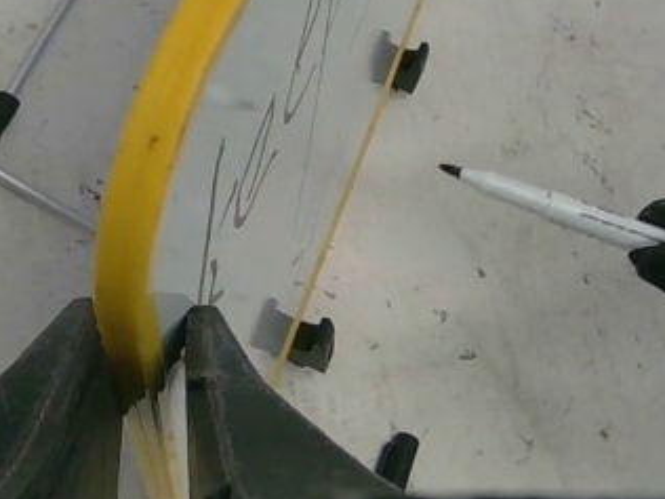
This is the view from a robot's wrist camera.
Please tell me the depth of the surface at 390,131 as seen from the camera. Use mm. 468 mm.
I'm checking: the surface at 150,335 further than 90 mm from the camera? Yes.
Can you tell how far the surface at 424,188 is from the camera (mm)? 473 mm.
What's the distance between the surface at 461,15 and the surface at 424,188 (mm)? 113 mm.
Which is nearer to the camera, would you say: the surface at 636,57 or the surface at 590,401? The surface at 590,401.
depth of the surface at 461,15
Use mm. 521 mm.
